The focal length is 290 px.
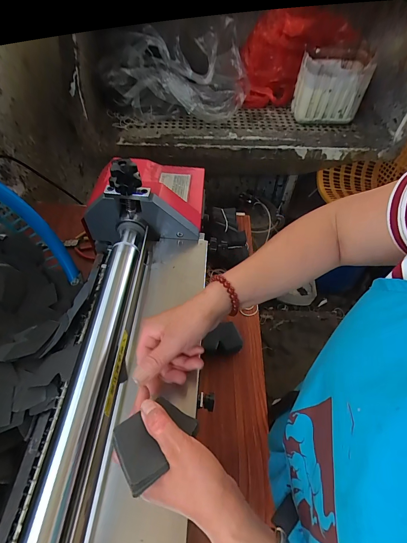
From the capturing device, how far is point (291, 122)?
1004mm

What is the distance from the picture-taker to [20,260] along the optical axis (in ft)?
1.701

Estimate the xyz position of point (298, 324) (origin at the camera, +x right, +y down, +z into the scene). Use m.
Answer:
(0.448, 0.249, 1.369)

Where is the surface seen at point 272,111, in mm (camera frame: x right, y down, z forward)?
(256, -592, 1072)

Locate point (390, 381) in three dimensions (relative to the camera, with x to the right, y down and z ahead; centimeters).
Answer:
(12.3, 7.3, 19.1)

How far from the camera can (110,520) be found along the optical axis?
0.292 meters

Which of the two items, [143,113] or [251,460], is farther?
[143,113]

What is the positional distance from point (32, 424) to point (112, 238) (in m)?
0.308

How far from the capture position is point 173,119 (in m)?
0.973

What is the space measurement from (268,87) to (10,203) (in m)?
0.936

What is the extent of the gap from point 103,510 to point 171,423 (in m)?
0.132

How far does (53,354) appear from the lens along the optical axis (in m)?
0.435

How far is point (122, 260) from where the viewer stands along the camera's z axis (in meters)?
0.439

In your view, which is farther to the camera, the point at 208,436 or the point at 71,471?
the point at 208,436

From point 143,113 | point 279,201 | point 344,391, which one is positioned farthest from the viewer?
point 279,201

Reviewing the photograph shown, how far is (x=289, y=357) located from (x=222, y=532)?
3.888ft

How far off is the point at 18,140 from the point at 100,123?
234 millimetres

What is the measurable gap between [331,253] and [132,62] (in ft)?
2.967

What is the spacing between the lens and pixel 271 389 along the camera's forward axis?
1.253 m

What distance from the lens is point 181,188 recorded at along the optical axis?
615 mm

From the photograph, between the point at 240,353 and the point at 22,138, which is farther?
the point at 22,138

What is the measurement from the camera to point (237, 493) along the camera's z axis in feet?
0.790

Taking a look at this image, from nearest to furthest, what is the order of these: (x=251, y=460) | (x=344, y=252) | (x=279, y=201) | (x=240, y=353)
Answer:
(x=344, y=252), (x=251, y=460), (x=240, y=353), (x=279, y=201)
